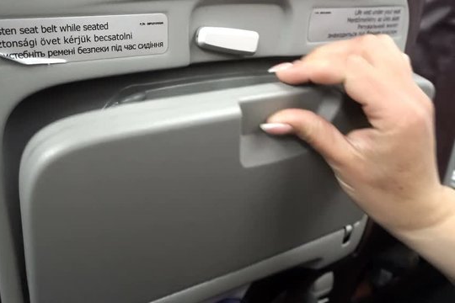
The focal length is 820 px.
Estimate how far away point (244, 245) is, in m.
0.728
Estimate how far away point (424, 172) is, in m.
0.666
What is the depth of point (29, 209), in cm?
59.3
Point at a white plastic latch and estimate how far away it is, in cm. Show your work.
Location: (227, 39)
Endpoints: (196, 36), (258, 43)
Apparent size = √((258 - 196)² + (43 - 36)²) = 62 px
Physical size ≈ 5.0 cm
Depth = focal length × physical size / apparent size = 820 × 5.0 / 62 = 66.1 cm
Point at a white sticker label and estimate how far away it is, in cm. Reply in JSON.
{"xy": [75, 37], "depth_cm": 59.1}
